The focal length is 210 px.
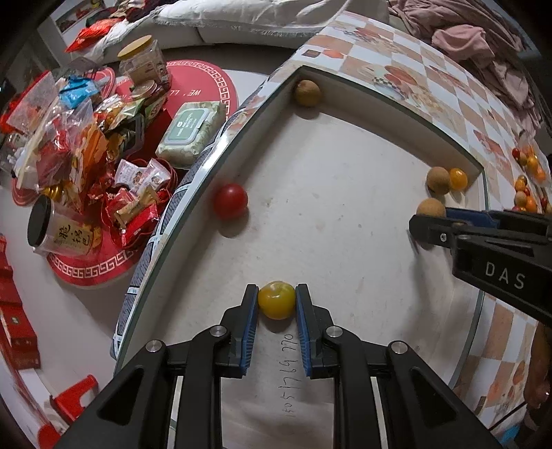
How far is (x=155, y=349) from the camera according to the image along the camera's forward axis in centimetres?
6.2

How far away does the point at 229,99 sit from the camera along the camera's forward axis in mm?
427

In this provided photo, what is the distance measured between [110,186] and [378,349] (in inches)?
17.91

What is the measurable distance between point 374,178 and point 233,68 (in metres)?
1.260

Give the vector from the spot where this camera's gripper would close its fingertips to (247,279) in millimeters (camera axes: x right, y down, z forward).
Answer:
(-19, -7, 1)

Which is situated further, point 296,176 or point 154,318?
point 296,176

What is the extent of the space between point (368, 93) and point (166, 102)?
0.530 m

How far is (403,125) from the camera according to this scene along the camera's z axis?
0.155m

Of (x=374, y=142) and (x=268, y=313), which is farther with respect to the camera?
(x=374, y=142)

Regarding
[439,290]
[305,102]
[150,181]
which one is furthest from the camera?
[150,181]

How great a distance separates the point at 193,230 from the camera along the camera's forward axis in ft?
0.416

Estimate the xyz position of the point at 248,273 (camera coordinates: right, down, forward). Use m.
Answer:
(-0.019, 0.024, 0.133)

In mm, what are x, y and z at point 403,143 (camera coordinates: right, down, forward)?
(121, -88, 165)

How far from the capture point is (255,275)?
0.132 metres

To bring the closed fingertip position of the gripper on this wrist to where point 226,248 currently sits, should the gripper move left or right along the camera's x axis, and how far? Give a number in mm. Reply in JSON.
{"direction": "left", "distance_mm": 34}

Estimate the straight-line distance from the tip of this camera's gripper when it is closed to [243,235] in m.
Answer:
0.043

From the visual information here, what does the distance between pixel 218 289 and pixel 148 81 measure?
581 mm

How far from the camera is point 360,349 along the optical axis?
65 mm

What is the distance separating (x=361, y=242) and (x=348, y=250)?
1.2 centimetres

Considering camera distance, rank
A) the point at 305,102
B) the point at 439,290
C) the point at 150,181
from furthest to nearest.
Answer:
the point at 150,181 → the point at 305,102 → the point at 439,290

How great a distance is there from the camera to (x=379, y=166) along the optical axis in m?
0.157

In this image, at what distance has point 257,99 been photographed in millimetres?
180

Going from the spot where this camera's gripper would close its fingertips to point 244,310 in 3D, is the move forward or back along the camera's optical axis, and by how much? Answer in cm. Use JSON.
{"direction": "back", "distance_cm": 3.8}

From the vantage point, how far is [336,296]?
0.421ft

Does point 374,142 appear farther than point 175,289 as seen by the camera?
Yes

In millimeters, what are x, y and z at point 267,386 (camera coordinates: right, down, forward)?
(-7, 97, 112)

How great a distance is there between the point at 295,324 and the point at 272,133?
0.479 ft
